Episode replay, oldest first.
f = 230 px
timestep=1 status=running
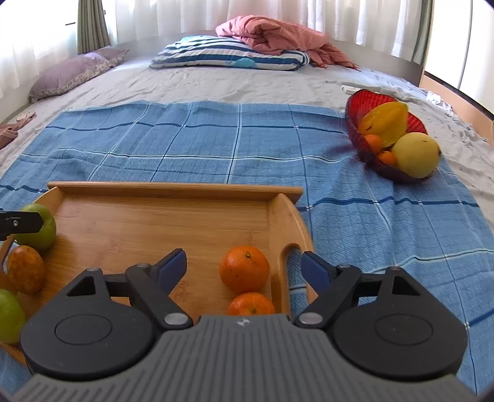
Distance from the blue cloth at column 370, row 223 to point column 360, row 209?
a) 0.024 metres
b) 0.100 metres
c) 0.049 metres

a

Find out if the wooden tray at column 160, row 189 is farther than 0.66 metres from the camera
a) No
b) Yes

a

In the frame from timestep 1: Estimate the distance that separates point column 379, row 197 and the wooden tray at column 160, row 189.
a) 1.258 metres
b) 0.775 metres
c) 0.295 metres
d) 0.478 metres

c

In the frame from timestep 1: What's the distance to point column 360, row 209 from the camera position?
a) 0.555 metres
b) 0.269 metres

b

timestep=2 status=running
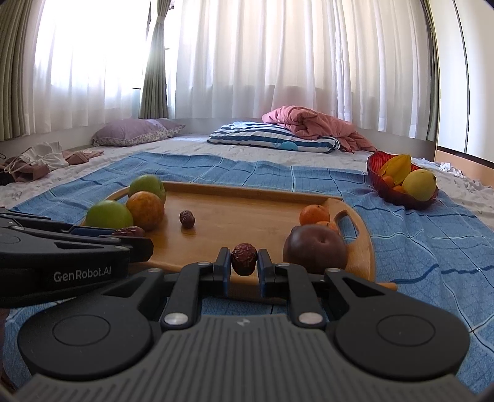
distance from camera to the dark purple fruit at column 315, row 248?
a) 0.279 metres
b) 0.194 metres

b

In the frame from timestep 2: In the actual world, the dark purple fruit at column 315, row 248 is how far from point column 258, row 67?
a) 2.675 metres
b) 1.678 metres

b

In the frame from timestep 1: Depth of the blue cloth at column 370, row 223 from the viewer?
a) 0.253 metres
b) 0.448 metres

a

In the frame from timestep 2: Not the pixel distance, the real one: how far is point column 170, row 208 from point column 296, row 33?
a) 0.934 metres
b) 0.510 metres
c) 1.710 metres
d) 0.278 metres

c

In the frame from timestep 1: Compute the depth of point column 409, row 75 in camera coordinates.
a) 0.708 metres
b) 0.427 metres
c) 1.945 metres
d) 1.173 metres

d

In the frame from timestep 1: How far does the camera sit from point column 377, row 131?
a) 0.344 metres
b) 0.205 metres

a

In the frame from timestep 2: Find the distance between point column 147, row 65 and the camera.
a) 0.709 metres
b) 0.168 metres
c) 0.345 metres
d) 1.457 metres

d

